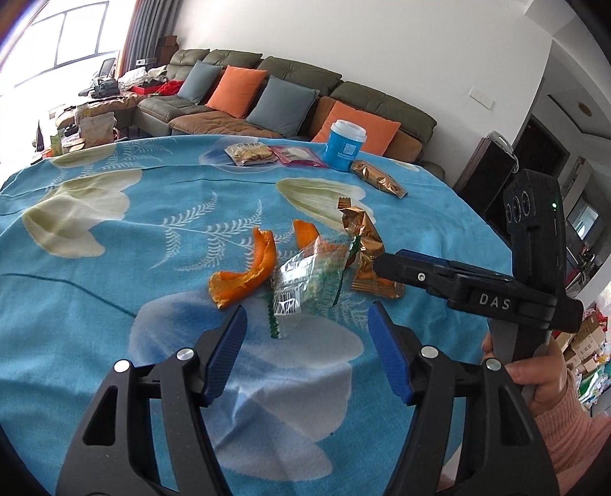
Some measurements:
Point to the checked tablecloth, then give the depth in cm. I don't see a checked tablecloth.
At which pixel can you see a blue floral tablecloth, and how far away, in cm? <114, 267>, 12.8 cm
